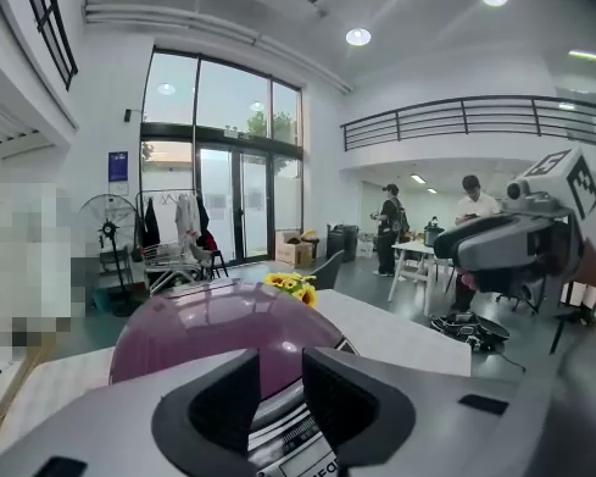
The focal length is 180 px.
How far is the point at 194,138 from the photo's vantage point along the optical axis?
282.8 centimetres

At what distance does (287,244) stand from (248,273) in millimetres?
1028

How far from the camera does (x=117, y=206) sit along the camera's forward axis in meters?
1.94

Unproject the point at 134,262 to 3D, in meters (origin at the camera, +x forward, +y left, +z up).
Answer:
(2.160, 2.459, -0.311)

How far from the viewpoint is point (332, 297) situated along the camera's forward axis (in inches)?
30.40

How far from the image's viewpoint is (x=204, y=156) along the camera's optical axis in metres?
3.04

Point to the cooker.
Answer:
[200, 329]

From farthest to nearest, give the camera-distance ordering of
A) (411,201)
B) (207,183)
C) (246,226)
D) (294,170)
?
(411,201) > (294,170) > (246,226) > (207,183)

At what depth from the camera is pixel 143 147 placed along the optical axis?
2.28 meters

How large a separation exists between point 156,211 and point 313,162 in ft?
11.98

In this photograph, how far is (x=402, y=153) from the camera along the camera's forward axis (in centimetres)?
395.4

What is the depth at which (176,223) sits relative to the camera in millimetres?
2703

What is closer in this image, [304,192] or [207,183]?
[207,183]

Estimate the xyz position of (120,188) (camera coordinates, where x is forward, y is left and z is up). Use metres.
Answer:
(1.960, 2.532, 0.811)

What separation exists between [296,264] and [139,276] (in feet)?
9.48

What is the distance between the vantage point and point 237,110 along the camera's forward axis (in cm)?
336.7

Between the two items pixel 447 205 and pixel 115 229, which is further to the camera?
pixel 447 205

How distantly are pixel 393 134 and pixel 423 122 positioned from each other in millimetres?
772
